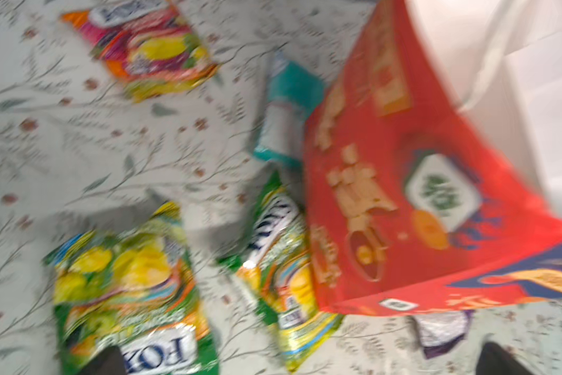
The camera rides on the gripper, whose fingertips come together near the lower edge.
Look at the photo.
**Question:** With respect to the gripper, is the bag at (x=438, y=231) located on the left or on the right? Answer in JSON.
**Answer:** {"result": "right"}

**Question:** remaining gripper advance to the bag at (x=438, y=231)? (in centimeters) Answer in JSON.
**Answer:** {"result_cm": 11.3}

